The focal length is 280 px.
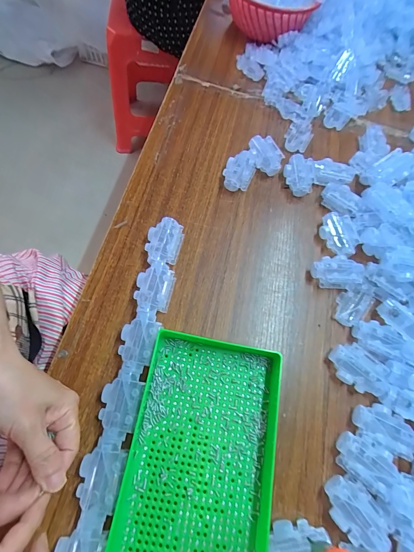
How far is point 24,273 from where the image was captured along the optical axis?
0.440 metres

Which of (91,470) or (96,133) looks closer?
(91,470)

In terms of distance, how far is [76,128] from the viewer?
1.381 meters

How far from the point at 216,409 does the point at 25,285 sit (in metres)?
0.335

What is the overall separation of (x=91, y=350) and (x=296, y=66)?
24.69 inches

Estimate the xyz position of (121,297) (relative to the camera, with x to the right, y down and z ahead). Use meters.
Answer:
(-0.113, 0.028, 0.365)

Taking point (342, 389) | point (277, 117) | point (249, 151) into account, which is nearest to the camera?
point (342, 389)

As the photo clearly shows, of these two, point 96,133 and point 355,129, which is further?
point 96,133

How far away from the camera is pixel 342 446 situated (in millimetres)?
312

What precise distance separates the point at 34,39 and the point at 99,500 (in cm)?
171.0

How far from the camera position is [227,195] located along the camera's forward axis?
1.454 ft

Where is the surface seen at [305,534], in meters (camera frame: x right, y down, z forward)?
(0.098, 0.257, 0.277)

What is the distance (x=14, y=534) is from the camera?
0.194 metres

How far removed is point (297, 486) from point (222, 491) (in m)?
0.087

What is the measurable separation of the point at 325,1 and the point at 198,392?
88.8 centimetres

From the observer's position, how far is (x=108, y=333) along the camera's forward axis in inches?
13.63

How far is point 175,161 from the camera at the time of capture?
1.477ft

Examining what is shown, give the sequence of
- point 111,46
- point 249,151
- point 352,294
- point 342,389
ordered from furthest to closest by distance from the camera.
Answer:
1. point 111,46
2. point 249,151
3. point 352,294
4. point 342,389

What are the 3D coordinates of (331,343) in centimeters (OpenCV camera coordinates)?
(16.6, 9.1, 37.3)

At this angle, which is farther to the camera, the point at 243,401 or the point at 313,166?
the point at 313,166

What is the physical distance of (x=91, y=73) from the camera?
4.173 feet

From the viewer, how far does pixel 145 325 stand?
33.1 cm

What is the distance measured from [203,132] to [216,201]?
142 mm
